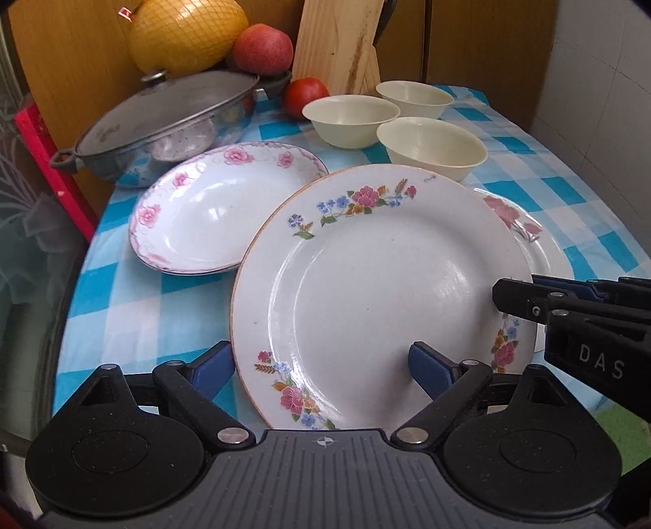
depth check: the lidded steel pan seen at x=163, y=122 beyond the point at x=435, y=285?
Yes.

Based on this photo, what's the distance between the deep pink-flower plate seen at x=220, y=212 and the point at x=443, y=164?
24.9 centimeters.

How far would I have to move to get from the lidded steel pan seen at x=163, y=122 to the red-flower plate seen at x=525, y=228 in a straight line?
36.2 centimeters.

